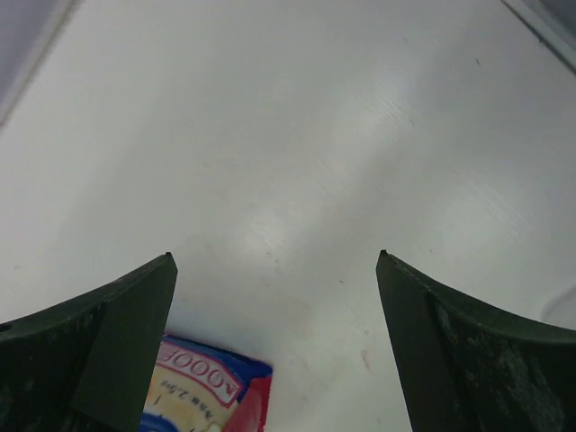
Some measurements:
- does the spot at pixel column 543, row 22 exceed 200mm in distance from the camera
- yes
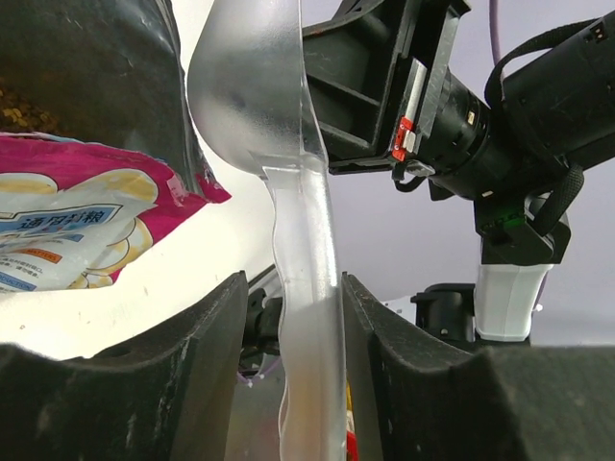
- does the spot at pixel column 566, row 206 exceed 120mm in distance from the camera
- yes
